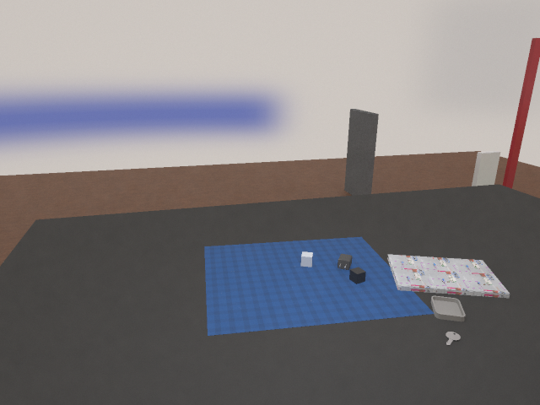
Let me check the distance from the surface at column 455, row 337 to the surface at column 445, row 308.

9.1 centimeters

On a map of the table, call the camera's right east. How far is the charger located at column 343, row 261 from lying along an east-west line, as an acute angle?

69 degrees

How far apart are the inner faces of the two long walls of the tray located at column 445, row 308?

4.8 centimeters

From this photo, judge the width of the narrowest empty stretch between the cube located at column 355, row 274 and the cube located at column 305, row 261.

9.6 centimeters

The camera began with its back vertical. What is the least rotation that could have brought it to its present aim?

19 degrees

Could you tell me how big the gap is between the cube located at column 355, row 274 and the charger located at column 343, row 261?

2.7 centimeters

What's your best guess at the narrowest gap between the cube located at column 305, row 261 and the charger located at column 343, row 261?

5.9 centimeters

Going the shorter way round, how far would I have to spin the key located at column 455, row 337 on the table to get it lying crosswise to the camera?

70 degrees

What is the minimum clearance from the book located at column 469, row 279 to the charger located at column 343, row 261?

9.0 centimeters

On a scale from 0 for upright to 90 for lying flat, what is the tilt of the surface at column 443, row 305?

88 degrees

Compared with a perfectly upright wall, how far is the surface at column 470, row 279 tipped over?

90 degrees

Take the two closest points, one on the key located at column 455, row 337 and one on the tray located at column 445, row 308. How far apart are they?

4.0 centimeters

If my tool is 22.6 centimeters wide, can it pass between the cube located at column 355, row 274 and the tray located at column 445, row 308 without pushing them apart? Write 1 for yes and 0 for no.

0

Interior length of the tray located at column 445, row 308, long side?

6.0 centimeters

